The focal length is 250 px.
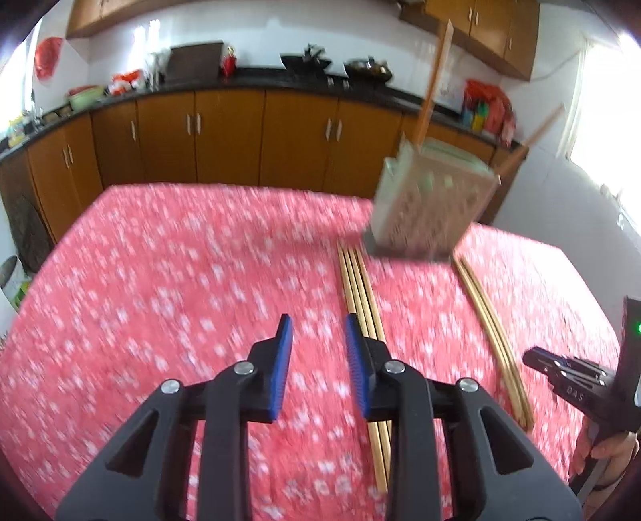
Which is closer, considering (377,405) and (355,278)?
(377,405)

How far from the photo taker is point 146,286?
0.658 feet

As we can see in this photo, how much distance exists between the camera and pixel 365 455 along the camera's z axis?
0.13 meters

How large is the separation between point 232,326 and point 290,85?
1.22 m

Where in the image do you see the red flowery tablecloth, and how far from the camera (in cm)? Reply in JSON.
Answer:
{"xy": [160, 261], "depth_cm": 22.8}

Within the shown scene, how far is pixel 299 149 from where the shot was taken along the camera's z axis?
4.060 ft

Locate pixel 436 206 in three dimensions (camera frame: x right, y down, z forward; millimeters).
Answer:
(128, -60, 246)

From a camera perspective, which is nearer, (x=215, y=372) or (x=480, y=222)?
(x=215, y=372)

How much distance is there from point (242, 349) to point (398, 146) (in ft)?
4.64

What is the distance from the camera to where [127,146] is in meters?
1.00

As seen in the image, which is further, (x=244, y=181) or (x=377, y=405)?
(x=244, y=181)

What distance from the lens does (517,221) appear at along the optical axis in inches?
57.60

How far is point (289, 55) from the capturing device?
1.02 m

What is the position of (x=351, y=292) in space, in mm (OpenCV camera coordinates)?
(31, 30, 242)

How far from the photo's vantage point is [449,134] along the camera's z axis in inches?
47.92

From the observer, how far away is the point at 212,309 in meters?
0.20

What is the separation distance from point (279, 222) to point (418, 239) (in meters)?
0.18

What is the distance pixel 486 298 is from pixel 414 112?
4.163 feet
